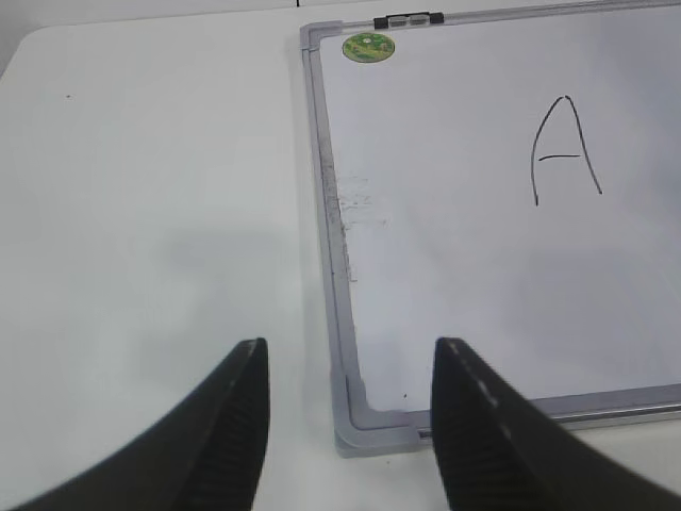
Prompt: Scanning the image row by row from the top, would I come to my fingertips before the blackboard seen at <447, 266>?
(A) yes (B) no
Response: (B)

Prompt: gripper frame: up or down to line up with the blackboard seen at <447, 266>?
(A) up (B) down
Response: (B)

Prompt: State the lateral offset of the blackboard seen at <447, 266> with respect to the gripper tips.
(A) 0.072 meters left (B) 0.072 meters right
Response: (B)

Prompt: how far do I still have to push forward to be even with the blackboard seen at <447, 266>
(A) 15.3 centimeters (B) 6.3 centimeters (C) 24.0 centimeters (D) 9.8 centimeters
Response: (C)

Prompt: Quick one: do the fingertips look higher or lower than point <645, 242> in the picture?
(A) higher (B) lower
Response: (B)

